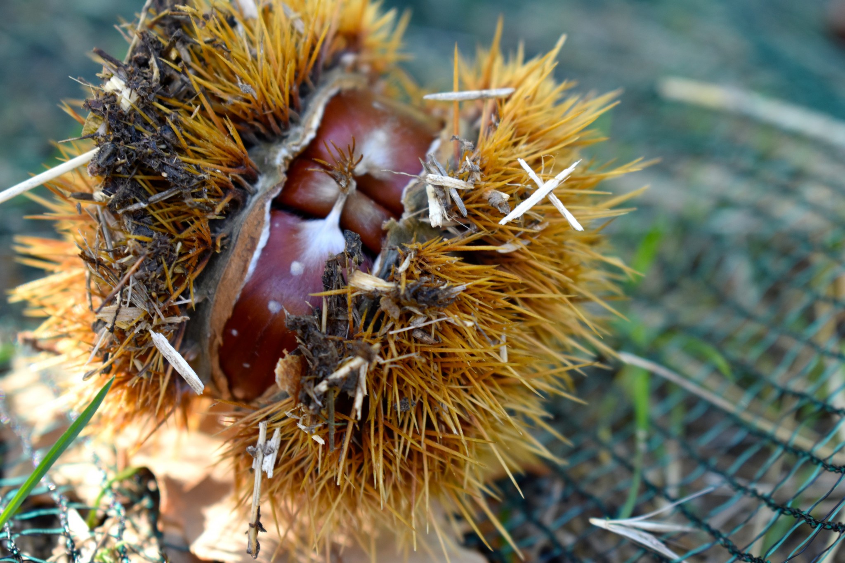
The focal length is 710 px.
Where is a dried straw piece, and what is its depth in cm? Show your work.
Pixel: (470, 95)
Endpoints: (423, 97), (515, 90)
Apparent size = √((515 − 423)² + (97 − 90)²) = 92 px
True size ≈ 1.2 cm
Depth = focal length × true size ÷ apparent size = 710 × 1.2 ÷ 92 = 9.3 cm
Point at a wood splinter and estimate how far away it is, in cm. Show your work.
Pixel: (257, 493)
Endpoints: (253, 557), (260, 422)
Apparent size = √((260 − 253)² + (557 − 422)²) = 135 px
True size ≈ 1.6 cm
Depth = focal length × true size ÷ apparent size = 710 × 1.6 ÷ 135 = 8.4 cm
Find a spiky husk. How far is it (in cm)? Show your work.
Pixel: (470, 342)
Endpoints: (319, 545), (597, 98)
Apparent size = √((597 − 319)² + (545 − 98)²) = 526 px
True size ≈ 6.7 cm
Depth = focal length × true size ÷ apparent size = 710 × 6.7 ÷ 526 = 9.0 cm
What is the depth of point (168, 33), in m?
0.090
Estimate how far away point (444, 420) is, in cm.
8.6
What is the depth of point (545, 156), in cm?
9.3
